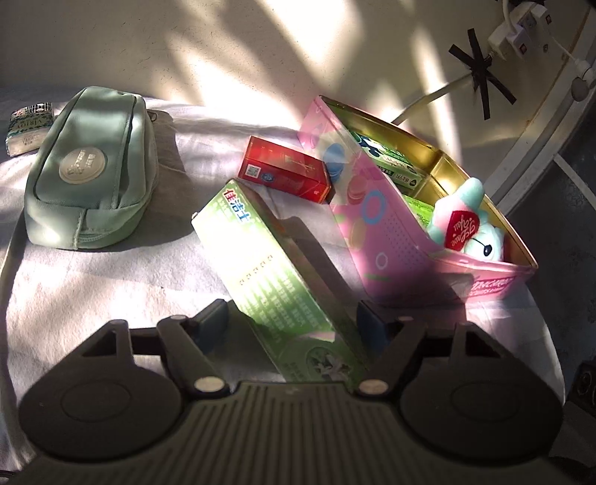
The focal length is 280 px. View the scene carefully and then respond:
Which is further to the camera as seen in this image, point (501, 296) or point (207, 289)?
point (501, 296)

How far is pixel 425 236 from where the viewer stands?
0.178 m

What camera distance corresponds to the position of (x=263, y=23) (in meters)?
0.290

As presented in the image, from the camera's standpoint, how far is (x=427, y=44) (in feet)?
1.072

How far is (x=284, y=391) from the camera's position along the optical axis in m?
0.060

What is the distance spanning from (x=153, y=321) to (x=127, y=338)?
0.070 meters

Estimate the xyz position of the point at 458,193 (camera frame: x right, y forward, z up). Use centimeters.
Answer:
(17.9, 25.6, 4.9)

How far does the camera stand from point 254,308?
0.465 ft

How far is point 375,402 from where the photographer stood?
0.055 metres

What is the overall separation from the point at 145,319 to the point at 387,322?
128mm

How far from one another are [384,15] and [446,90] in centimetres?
18.5

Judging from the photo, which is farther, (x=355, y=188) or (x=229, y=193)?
(x=355, y=188)

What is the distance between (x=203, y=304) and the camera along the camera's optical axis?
0.163 metres

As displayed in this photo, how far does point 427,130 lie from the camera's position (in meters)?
0.460

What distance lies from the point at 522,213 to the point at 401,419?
2.457ft

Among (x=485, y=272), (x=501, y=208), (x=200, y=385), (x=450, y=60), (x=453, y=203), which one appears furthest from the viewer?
(x=501, y=208)

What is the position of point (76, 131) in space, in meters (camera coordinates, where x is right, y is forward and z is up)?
(-0.183, 0.172, 0.093)

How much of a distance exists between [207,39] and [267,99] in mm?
132

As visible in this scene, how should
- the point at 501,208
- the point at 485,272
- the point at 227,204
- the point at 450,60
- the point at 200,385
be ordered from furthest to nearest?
the point at 501,208
the point at 450,60
the point at 485,272
the point at 227,204
the point at 200,385

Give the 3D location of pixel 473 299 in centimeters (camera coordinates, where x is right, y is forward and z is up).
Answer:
(20.9, 26.4, -6.7)

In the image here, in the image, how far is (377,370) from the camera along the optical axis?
0.067m

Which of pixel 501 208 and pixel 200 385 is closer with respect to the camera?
pixel 200 385

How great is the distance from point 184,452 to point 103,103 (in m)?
0.301
